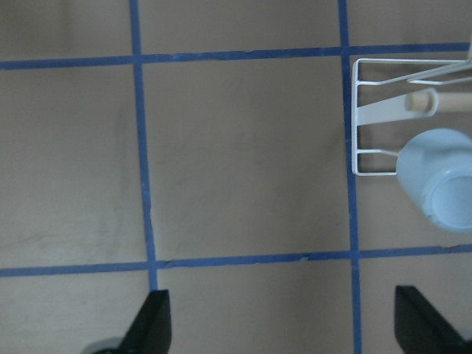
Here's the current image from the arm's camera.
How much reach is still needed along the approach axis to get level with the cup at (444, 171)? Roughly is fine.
Around 0.12 meters to go.
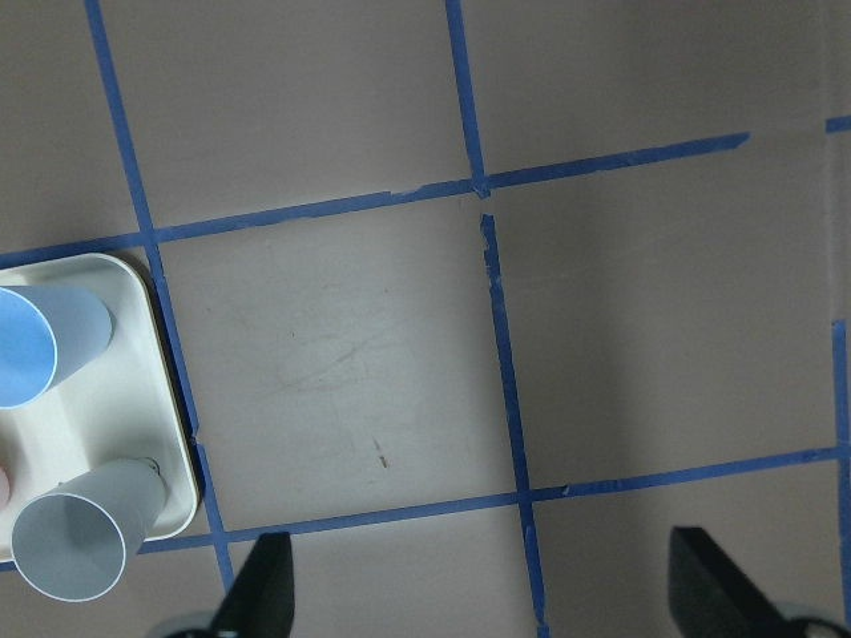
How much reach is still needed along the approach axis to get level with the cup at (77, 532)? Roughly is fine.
Around 0.27 meters to go.
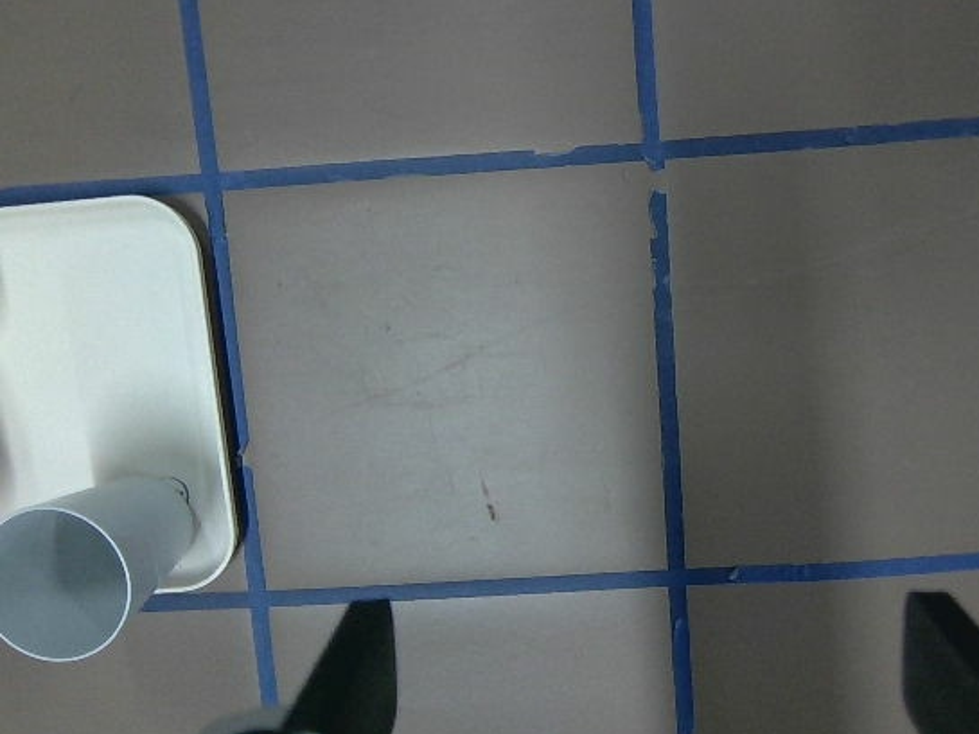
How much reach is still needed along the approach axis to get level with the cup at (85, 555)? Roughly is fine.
Around 0.27 meters to go.
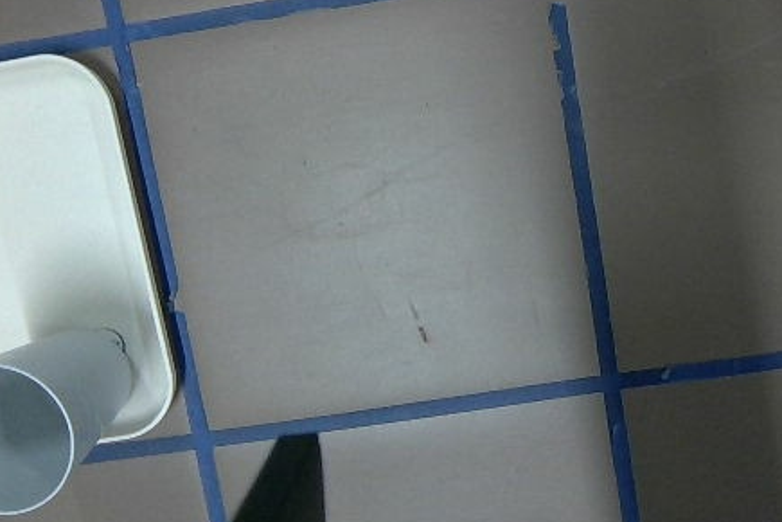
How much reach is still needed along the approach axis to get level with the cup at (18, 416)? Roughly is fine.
Around 0.28 meters to go.
